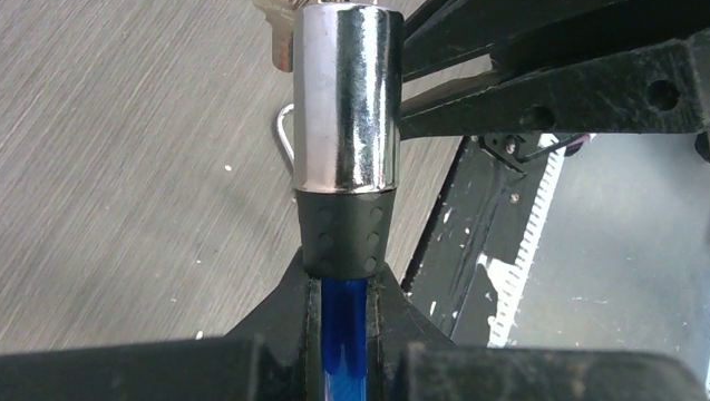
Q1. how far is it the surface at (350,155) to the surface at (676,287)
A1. 27.1 in

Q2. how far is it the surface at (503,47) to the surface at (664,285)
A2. 24.5 in

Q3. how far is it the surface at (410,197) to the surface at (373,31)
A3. 15.0 in

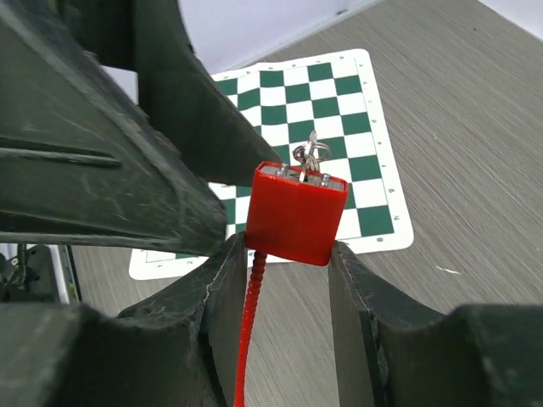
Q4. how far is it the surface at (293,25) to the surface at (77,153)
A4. 25.5 in

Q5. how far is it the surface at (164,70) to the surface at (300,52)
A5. 18.0 in

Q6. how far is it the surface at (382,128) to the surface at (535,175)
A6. 7.4 in

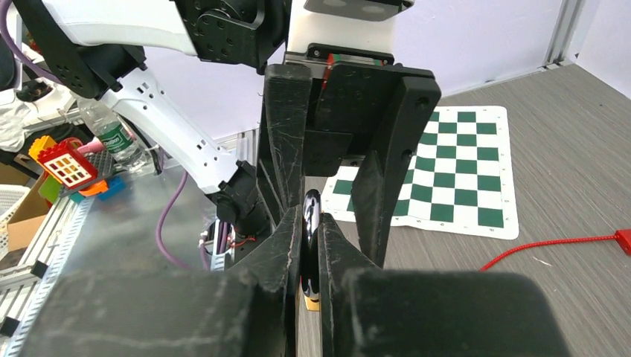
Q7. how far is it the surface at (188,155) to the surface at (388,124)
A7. 13.7 in

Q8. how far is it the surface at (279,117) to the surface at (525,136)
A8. 24.3 in

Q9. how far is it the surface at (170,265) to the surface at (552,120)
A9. 31.2 in

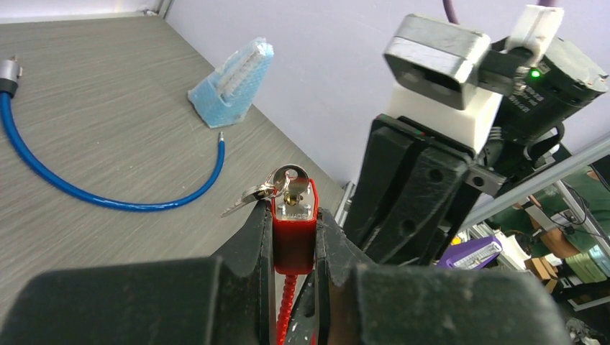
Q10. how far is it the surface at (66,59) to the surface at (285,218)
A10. 26.2 in

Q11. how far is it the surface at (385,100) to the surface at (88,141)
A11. 25.0 in

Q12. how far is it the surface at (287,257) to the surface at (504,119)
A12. 7.1 in

